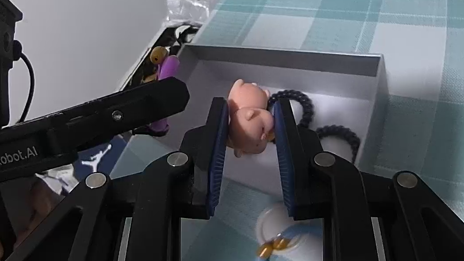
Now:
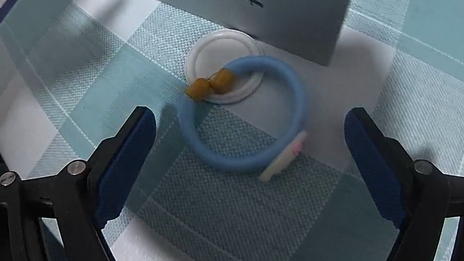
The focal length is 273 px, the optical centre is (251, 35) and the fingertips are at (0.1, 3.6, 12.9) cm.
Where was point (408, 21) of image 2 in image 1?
[428, 163]
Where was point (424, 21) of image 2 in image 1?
[443, 155]
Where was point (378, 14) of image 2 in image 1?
[400, 163]
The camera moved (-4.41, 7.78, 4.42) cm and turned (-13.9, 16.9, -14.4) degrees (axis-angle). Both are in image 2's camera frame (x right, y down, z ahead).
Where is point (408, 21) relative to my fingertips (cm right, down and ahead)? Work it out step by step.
Same point in image 1: (428, 163)
Lens distortion: too large to triangulate
Depth: about 14.8 cm
Right of the camera: about 9.6 cm
Down from the camera: about -0.9 cm
Offset = (right, down, depth) - fingertips = (9.6, -0.9, 14.8) - (0.1, 3.6, 12.9) = (9.5, -4.5, 1.9) cm
Between the fingers? no
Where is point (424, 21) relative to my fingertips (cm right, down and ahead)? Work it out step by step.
Same point in image 1: (443, 155)
Lens distortion: too large to triangulate
Depth: about 14.7 cm
Right of the camera: about 10.8 cm
Down from the camera: about -0.9 cm
Offset = (right, down, depth) - fingertips = (10.8, -0.9, 14.7) - (0.1, 3.6, 12.9) = (10.7, -4.5, 1.8) cm
Between the fingers? no
